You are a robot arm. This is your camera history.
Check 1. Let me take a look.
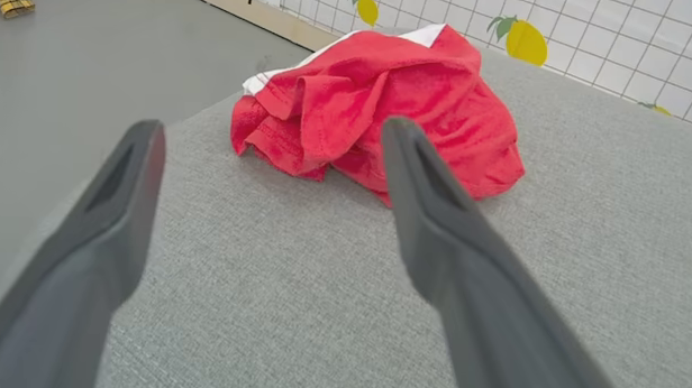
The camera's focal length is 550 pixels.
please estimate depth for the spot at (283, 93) 13.1 in
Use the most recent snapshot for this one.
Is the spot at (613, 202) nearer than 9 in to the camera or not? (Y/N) N
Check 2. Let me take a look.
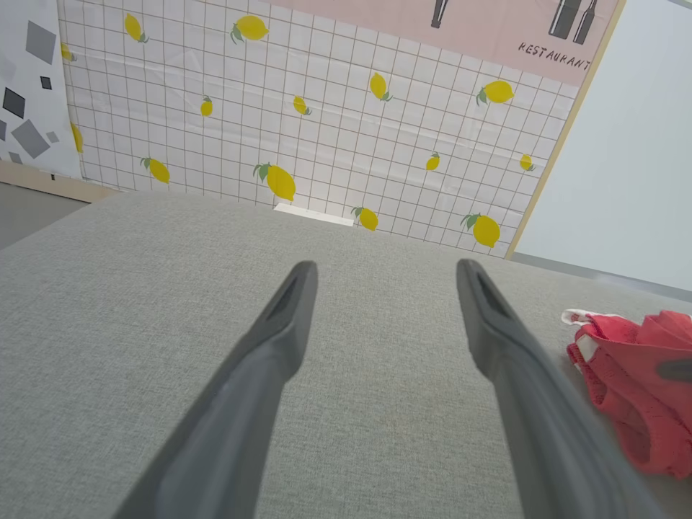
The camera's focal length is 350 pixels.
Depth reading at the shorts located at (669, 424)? 8.1 in
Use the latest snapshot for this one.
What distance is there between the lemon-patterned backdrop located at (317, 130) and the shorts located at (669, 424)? 33.3 in
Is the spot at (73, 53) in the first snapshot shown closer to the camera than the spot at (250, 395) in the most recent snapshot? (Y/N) N
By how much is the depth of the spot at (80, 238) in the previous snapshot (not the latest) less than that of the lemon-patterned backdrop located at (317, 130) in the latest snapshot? 31.6 in
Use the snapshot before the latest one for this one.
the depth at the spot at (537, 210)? 15.1 in
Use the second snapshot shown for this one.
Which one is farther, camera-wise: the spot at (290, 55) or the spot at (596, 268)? The spot at (596, 268)
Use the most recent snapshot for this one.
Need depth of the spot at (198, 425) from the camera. 2.5 in
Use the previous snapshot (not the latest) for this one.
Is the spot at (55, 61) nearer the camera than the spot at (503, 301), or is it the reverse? The spot at (503, 301)
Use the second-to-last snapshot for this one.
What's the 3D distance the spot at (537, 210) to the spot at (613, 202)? 2.4 in
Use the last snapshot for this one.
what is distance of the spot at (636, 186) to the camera 37.8 in
